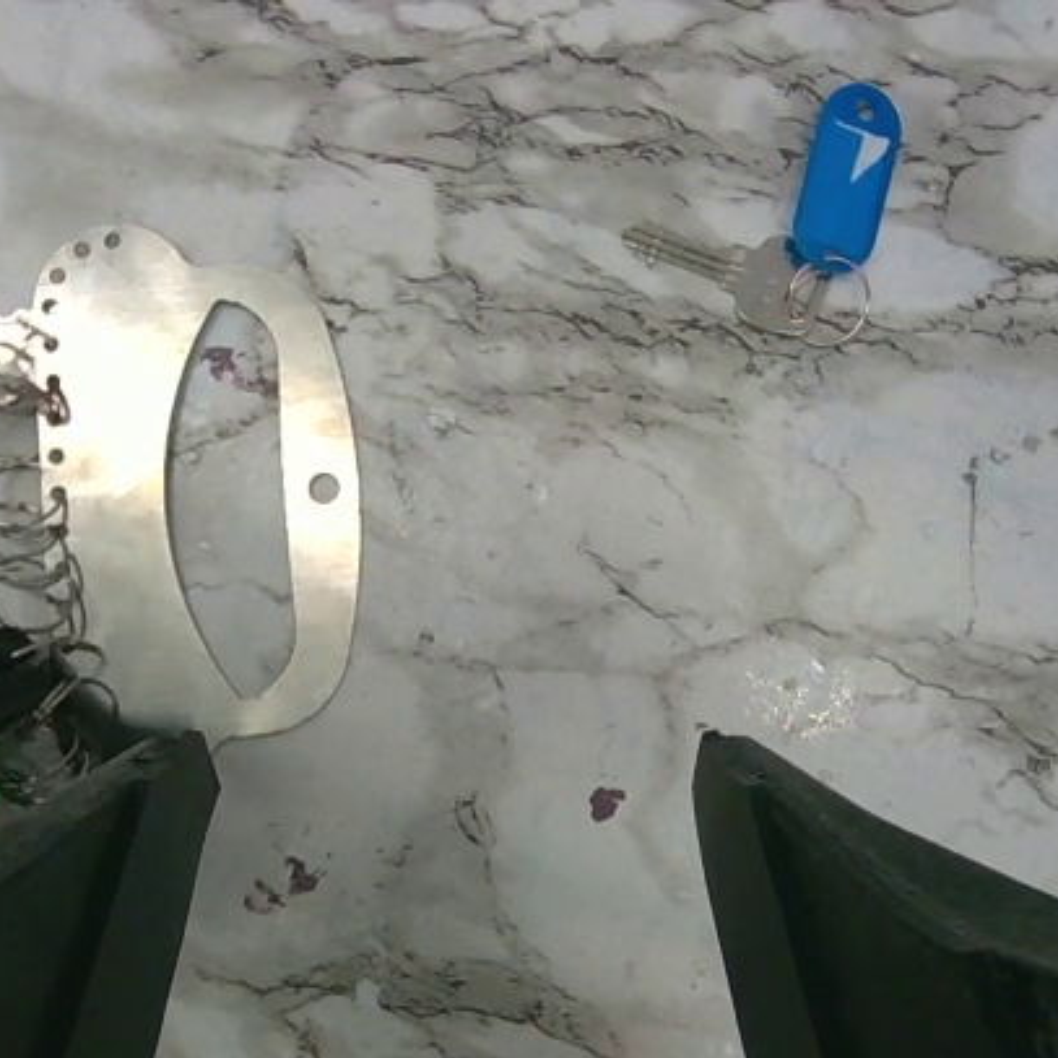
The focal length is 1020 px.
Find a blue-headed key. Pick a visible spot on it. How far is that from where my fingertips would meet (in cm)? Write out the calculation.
Where the fingertips would meet: pixel (443, 765), depth ≈ 14.9 cm
Blue-headed key: pixel (859, 128), depth ≈ 25.2 cm
Forward = object depth - fingertip depth = 25.2 - 14.9 = 10.3 cm
Right of the fingertips ≈ 10.0 cm
Down from the fingertips ≈ -14.5 cm
Distance = √(forward² + right² + down²) = √(10.3² + 10.0² + (-14.5)²) = 20.4 cm
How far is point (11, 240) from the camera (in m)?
0.276
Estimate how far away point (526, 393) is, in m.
0.261
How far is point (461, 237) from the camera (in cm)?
26.5
